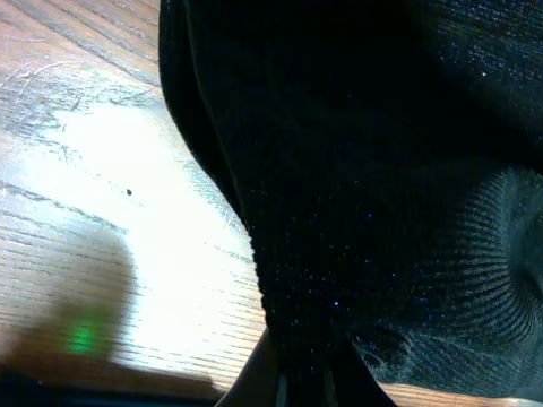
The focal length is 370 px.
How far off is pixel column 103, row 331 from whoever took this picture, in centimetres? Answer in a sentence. Pixel column 103, row 331 is at a depth of 24.2 cm.
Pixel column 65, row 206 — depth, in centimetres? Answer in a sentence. The z-distance from the camera to pixel column 65, row 206 is 20.4 cm.
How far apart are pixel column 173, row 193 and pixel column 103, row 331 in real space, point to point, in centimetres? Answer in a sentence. The 3D distance between pixel column 173, row 193 and pixel column 103, row 331 comes to 10.5 cm.
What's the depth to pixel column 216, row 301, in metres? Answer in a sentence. The camera is separated from pixel column 216, row 301 by 0.250 m.
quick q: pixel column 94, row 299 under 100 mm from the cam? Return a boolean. false
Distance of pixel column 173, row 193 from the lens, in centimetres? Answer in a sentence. The distance from the camera to pixel column 173, row 193 is 21.3 cm.
